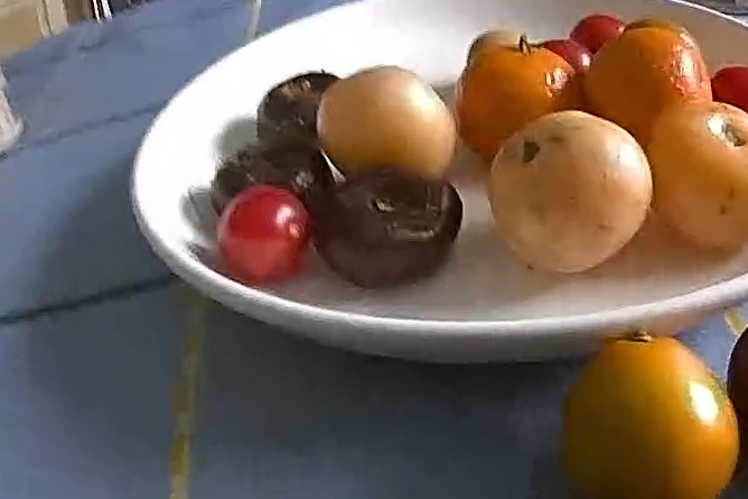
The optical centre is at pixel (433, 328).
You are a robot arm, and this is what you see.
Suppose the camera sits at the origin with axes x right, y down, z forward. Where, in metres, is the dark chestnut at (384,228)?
(-0.016, -0.031, 0.186)
